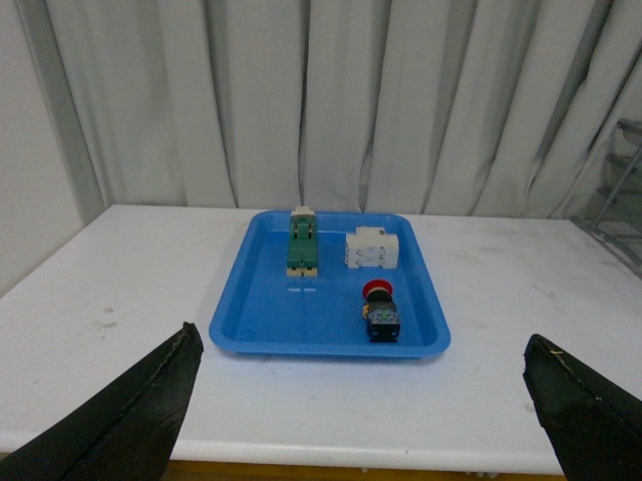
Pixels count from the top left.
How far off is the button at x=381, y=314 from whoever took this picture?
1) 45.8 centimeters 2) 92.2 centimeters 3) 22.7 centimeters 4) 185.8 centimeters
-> 1)
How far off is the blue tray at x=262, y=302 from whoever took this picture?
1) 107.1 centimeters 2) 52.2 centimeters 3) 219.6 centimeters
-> 2)
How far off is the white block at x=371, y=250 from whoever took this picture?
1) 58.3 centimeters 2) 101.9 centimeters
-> 1)
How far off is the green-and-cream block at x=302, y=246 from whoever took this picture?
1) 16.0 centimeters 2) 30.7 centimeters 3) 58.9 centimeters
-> 3)
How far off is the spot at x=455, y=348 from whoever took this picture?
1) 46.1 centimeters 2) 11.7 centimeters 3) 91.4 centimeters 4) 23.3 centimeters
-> 1)
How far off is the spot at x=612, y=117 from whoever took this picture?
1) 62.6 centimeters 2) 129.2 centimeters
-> 1)
